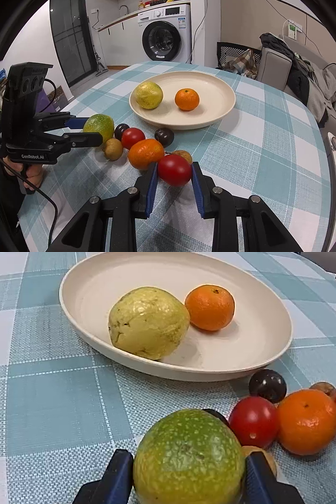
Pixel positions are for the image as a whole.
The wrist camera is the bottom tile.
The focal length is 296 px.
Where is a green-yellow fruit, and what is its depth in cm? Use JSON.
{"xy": [190, 474], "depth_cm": 10.1}
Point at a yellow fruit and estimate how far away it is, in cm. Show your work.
Location: (147, 321)
Endpoints: (111, 307), (184, 336)
Size in pixels = √((184 − 111)² + (336 − 307)²) = 79 px
Physical size ≈ 5.0 cm
Distance = focal length × physical size ÷ size in pixels = 296 × 5.0 ÷ 79 = 18.7 cm
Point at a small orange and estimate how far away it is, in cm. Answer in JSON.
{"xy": [210, 306], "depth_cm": 22.0}
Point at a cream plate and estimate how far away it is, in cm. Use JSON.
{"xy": [245, 305], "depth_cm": 28.5}
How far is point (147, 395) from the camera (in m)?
0.185
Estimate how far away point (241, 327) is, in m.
0.260
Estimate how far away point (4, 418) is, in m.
0.148
